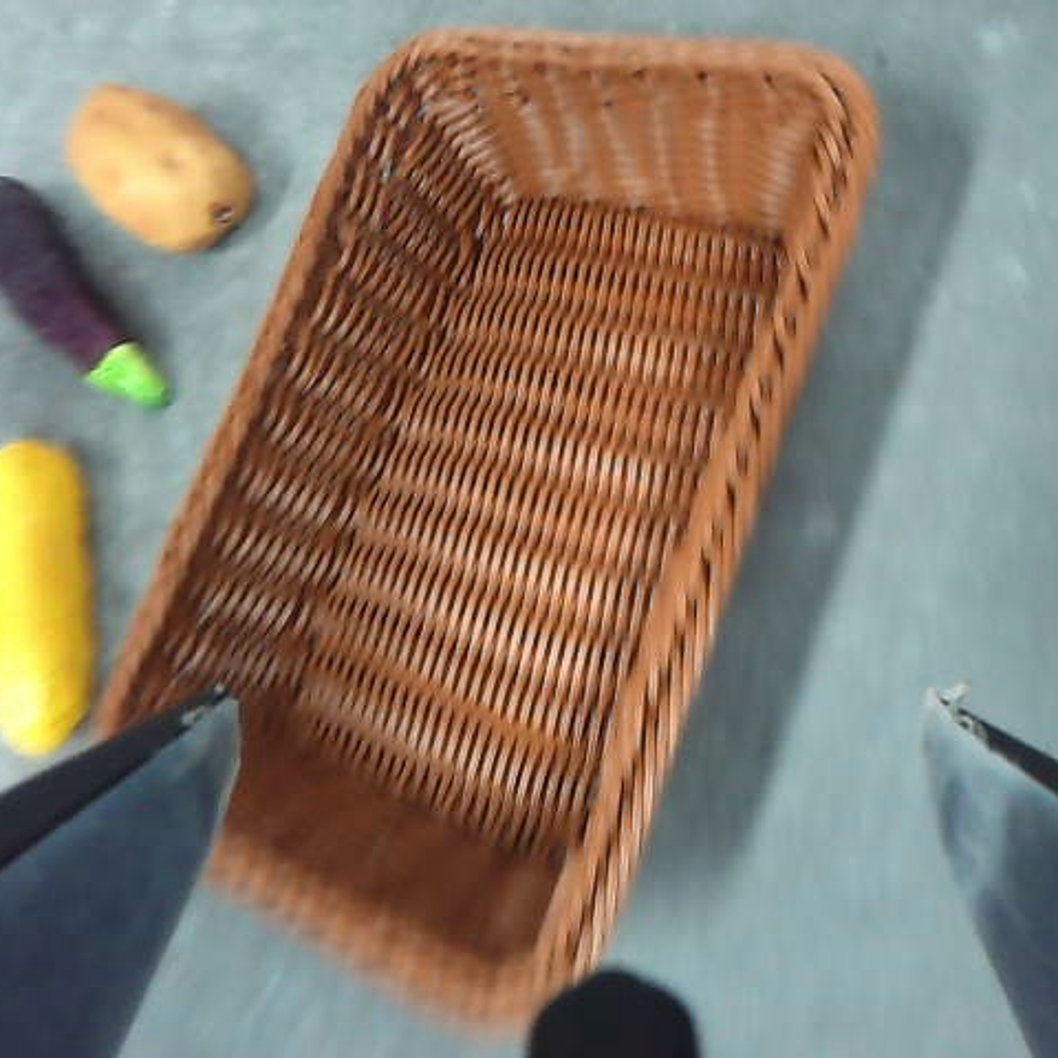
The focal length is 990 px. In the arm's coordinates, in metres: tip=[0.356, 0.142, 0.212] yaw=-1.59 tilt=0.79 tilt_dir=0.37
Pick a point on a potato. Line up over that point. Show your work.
Potato: at (150, 164)
Going straight down, the gripper lands at: (820, 813)
Error right in the image ≈ -0.251 m
Error up in the image ≈ 0.260 m
Image right, in the arm's axes = (cos(yaw), sin(yaw)) = (cos(-1.59), sin(-1.59)) = (-0.019, -1.000)
Image up, in the arm's axes = (-sin(yaw), cos(yaw)) = (1.000, -0.019)
Move = error right × image right + error up × image up = -0.251 × (-0.019, -1.000) + 0.260 × (1.000, -0.019) = (0.265, 0.246) m
New position = tip + move = (0.356, 0.142) + (0.265, 0.246) = (0.621, 0.388) m
Length of the move = √(0.265² + 0.246²) = 0.362 m
Lined up before moving (within 0.02 m)? 0.362 ≥ 0.02, so no
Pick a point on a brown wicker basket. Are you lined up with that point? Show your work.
Brown wicker basket: at (448, 563)
Going straight down, the gripper lands at: (820, 813)
Error right in the image ≈ -0.125 m
Error up in the image ≈ 0.088 m
Image right, in the arm's axes = (cos(yaw), sin(yaw)) = (cos(-1.59), sin(-1.59)) = (-0.019, -1.000)
Image up, in the arm's axes = (-sin(yaw), cos(yaw)) = (1.000, -0.019)
Move = error right × image right + error up × image up = -0.125 × (-0.019, -1.000) + 0.088 × (1.000, -0.019) = (0.090, 0.123) m
New position = tip + move = (0.356, 0.142) + (0.090, 0.123) = (0.446, 0.265) m
Length of the move = √(0.090² + 0.123²) = 0.152 m
Lined up (within 0.02 m)? 0.152 ≥ 0.02, so no
